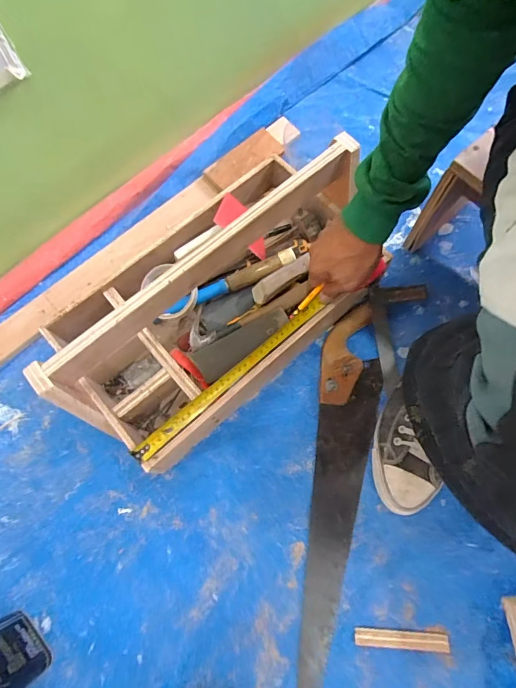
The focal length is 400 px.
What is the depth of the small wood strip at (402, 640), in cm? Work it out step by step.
Edge pixels: (353, 634), (449, 642)
Actual size ≈ 12.7 cm
Size in pixels = √((449 - 353)² + (642 - 634)²) = 96 px
Distance from the camera = focal length · actual size / size in pixels = 400 · 12.7 / 96 = 52.9 cm
